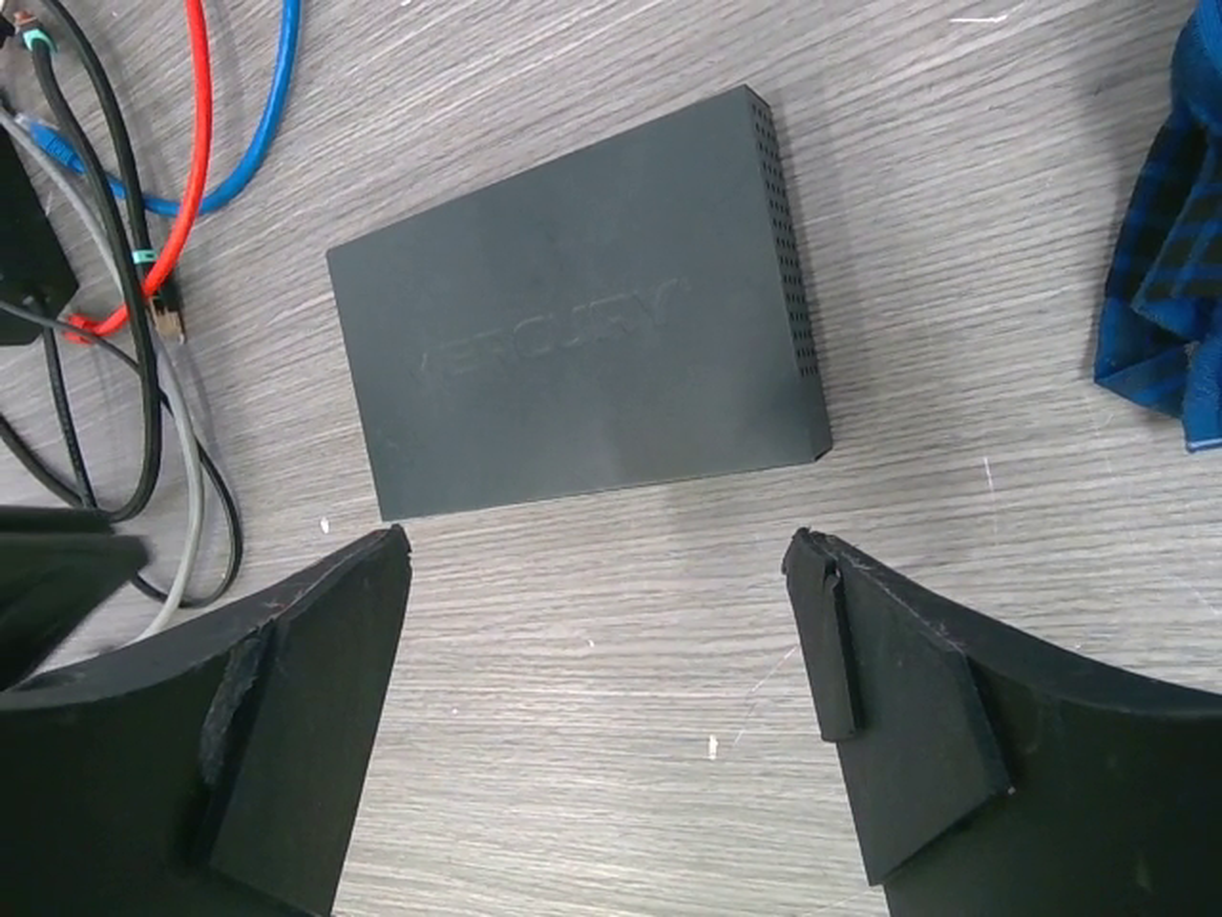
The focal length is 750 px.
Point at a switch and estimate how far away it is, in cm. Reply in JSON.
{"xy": [573, 363], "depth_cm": 22.4}
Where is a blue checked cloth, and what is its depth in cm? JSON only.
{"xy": [1175, 287], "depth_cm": 14.2}
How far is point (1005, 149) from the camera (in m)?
0.187
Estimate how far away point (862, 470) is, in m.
0.214
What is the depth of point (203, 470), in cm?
35.6
